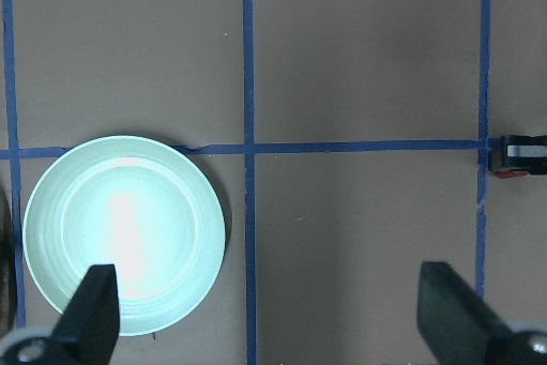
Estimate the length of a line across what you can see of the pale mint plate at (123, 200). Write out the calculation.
Actual size ≈ 19.7 cm
Edge pixels: (30, 197), (218, 267)
Size in the image = √((218 − 30)² + (267 − 197)²) = 201 px
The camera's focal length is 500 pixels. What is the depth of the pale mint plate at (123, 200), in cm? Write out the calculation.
Distance from the camera = focal length × actual size ÷ size in the image = 500 × 19.7 ÷ 201 = 49.0 cm
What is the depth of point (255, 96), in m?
0.51
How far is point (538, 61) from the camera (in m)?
0.51
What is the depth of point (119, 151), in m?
0.50
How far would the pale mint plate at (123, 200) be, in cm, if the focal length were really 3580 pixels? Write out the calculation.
Distance from the camera = focal length × actual size ÷ size in the image = 3580 × 19.7 ÷ 201 = 350.9 cm
